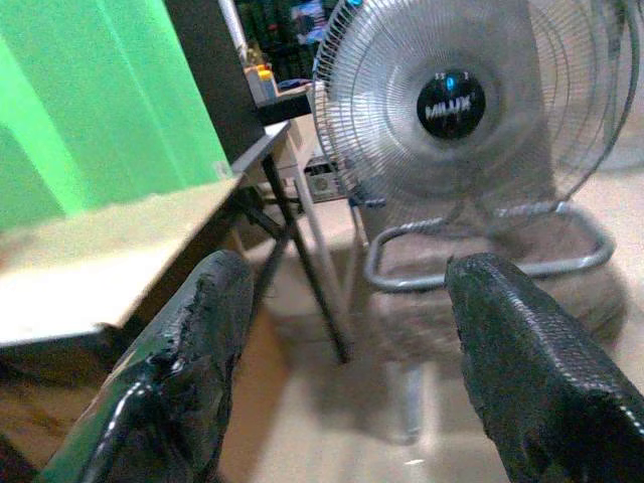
Taking depth into account, the spot at pixel (507, 236) and the spot at pixel (444, 123) are 24.0 cm apart.
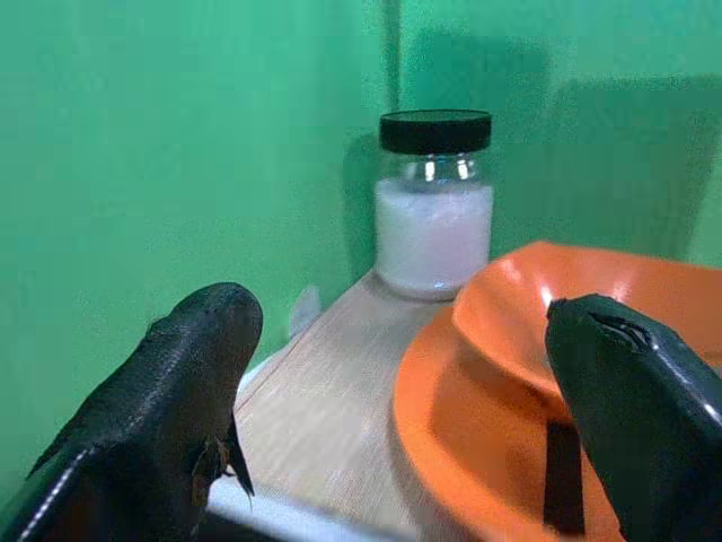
Taking depth into account, the spot at pixel (295, 75) and the spot at pixel (675, 182) are 33.1 cm apart.
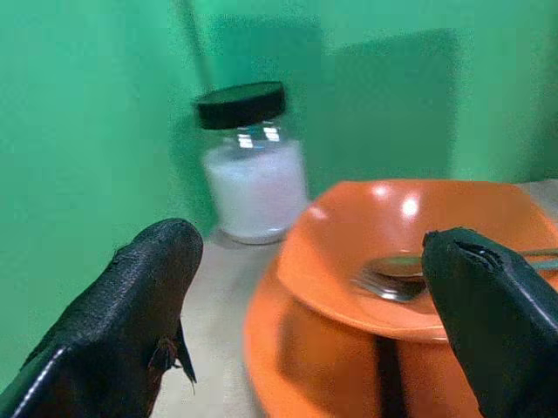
Taking depth into account, the spot at pixel (228, 266) and the spot at pixel (246, 391) are 14.4 cm apart.
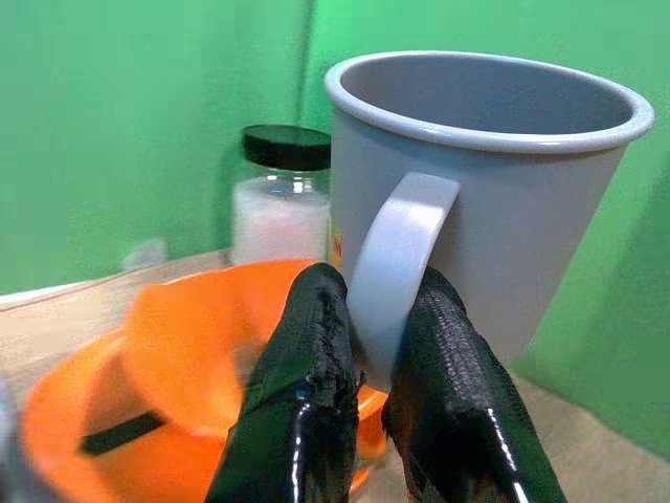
Taking depth into account, the spot at pixel (576, 202) and the spot at pixel (424, 471) are 6.7 cm apart.
